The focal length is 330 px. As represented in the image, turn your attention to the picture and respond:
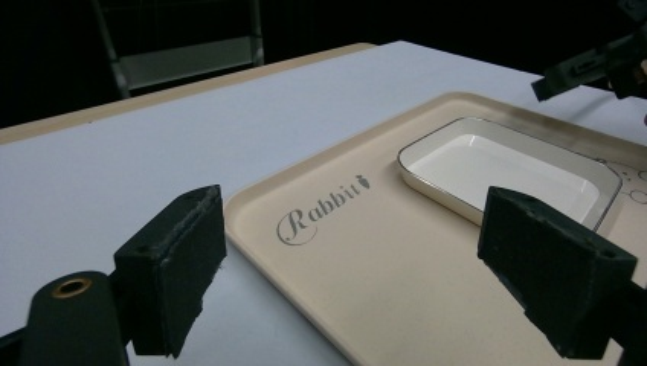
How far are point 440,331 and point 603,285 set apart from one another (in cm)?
14.0

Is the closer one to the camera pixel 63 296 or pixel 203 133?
pixel 63 296

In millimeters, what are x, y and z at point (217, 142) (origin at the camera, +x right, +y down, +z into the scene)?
(-112, -43, 348)

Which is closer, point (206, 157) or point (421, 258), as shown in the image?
point (421, 258)

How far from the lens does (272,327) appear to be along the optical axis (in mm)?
190

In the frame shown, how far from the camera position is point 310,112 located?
412mm

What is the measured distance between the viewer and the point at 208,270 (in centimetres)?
8.4

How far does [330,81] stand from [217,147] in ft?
0.733

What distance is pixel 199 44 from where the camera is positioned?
175.0 cm

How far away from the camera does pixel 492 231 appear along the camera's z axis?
3.67 inches

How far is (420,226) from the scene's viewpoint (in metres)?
0.253

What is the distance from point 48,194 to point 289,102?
268 mm

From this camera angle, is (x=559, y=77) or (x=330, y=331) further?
(x=559, y=77)

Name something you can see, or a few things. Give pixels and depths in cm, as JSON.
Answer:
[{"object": "dish", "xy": [504, 173], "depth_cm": 31.4}]

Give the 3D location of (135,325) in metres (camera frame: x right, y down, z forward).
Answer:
(-0.037, 0.028, 0.065)

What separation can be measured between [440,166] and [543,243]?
25.4 centimetres

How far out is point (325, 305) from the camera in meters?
0.197

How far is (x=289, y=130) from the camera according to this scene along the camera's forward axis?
1.225ft
